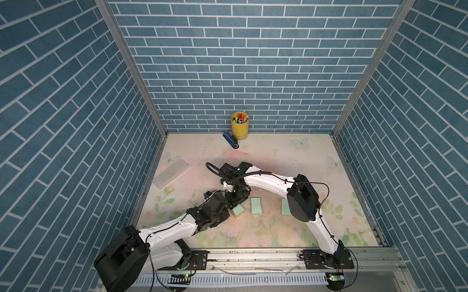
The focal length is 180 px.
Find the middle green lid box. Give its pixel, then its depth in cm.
(256, 203), 89.2 cm
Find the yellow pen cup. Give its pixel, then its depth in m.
(240, 131), 1.145 m
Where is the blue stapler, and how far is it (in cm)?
(230, 139), 115.0 cm
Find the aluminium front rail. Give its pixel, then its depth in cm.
(227, 270), 73.2 cm
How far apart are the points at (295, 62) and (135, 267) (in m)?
1.002
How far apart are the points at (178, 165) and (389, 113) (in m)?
1.102
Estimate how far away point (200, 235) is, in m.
0.821
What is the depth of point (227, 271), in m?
0.730
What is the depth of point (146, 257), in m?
0.426
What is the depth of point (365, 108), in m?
0.977
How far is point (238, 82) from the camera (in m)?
0.983
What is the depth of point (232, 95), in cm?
105.6
